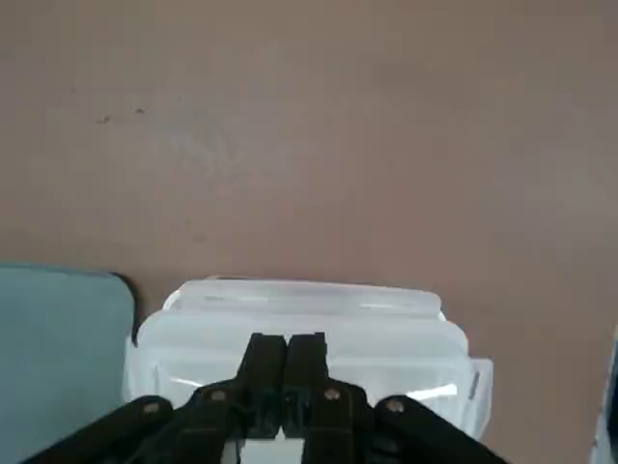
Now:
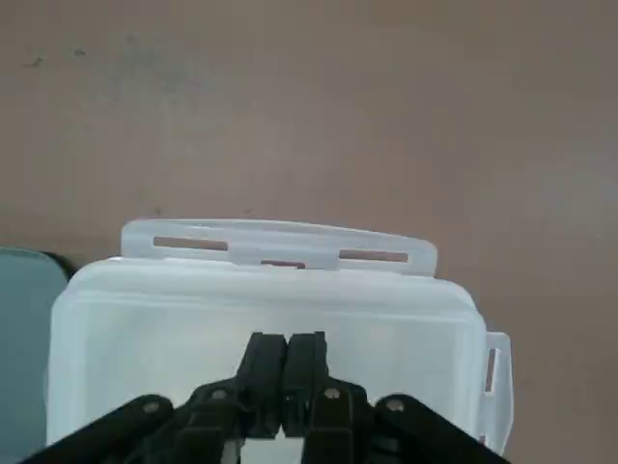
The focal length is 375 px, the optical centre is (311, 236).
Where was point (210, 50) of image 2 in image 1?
[244, 110]
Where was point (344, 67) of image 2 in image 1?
[353, 123]
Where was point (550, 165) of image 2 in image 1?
[519, 203]
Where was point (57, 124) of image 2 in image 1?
[121, 169]
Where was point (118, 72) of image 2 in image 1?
[170, 128]
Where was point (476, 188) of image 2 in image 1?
[458, 222]
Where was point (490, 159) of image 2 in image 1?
[470, 199]
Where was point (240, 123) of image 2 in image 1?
[269, 169]
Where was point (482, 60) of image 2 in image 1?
[465, 118]
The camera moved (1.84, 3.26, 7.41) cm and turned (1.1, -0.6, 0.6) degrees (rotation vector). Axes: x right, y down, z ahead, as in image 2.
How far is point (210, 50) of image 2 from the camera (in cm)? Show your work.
Match in image 1: (244, 110)
Lens distortion: small
Corrected for the turn = (244, 110) rotated by (-1.1, 0.6, -0.6) degrees = (247, 119)
Shift in y = 119 − 50 = 69 px
Pixels from centre = 119 − 236 = -117 px
Depth = (focal length × move down − pixels from centre × move ahead) ÷ shift = (375 × 3.26 − (-117) × 7.41) ÷ 69 = (1222.5 − (-866.97)) ÷ 69 = 2089.47 ÷ 69 = 30.3 cm
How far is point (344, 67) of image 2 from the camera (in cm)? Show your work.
Match in image 1: (353, 123)
Lens distortion: small
Corrected for the turn = (353, 123) rotated by (-1.1, 0.6, -0.6) degrees = (356, 130)
Shift in y = 130 − 67 = 63 px
Pixels from centre = 130 − 236 = -106 px
Depth = (focal length × move down − pixels from centre × move ahead) ÷ shift = (375 × 3.26 − (-106) × 7.41) ÷ 63 = (1222.5 − (-785.46)) ÷ 63 = 2007.96 ÷ 63 = 31.9 cm
